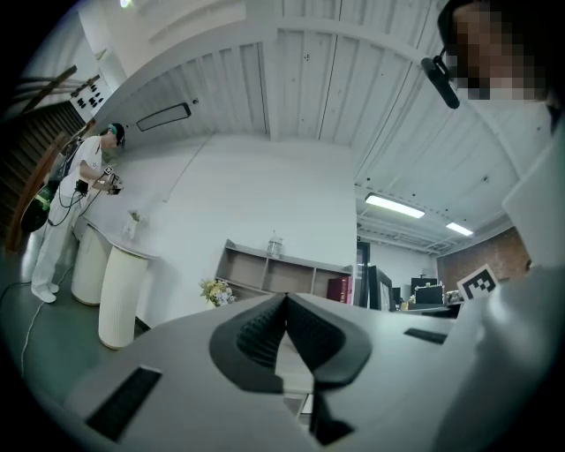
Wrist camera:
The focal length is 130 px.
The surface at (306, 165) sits 1.34 metres from the camera.
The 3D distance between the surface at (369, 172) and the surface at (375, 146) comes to 0.46 metres.
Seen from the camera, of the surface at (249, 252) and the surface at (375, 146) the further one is the surface at (375, 146).
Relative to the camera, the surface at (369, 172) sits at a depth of 1.80 metres.
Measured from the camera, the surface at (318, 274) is 0.90 metres away.
